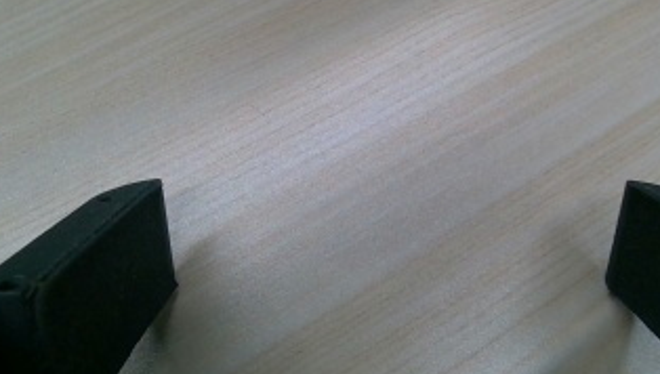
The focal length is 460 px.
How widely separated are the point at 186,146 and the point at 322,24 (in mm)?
53

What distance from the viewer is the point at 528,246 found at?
4.07 inches

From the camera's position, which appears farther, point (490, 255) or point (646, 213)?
point (490, 255)

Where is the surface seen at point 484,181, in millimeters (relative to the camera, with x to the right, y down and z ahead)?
(38, -1, 110)

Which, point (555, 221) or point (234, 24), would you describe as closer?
point (555, 221)

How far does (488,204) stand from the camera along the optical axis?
4.23 inches

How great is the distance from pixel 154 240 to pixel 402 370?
0.182 feet

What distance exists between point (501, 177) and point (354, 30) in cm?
5.9

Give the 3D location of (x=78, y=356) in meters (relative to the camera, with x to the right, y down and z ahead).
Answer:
(-0.034, 0.023, 0.064)

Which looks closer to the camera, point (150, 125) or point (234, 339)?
point (234, 339)

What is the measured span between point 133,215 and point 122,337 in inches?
0.76

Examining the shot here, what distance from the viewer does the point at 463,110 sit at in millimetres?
118

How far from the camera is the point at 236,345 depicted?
98 millimetres

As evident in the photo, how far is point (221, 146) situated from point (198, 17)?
0.044 metres

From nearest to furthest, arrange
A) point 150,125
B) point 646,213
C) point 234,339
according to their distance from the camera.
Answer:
point 646,213
point 234,339
point 150,125

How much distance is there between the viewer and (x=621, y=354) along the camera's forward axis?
94 mm

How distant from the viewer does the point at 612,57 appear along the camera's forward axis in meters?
0.123

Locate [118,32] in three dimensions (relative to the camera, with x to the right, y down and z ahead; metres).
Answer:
(-0.061, -0.045, 0.133)

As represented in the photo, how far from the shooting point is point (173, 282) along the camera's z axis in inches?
3.99

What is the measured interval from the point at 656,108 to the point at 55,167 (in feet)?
0.511

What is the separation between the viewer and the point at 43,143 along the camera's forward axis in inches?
4.68

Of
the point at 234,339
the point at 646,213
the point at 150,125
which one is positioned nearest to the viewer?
the point at 646,213

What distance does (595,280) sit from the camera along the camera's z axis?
10.0cm
